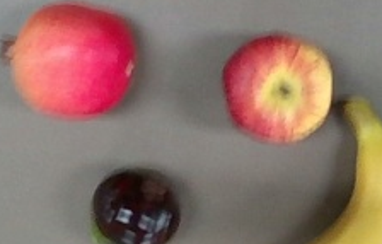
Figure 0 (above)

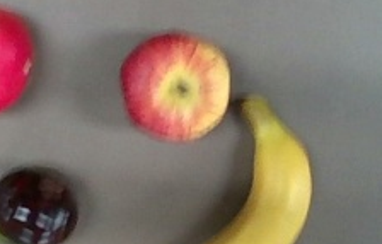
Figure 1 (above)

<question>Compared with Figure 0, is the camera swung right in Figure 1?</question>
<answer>yes</answer>
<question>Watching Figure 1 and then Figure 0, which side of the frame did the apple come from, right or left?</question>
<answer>left</answer>
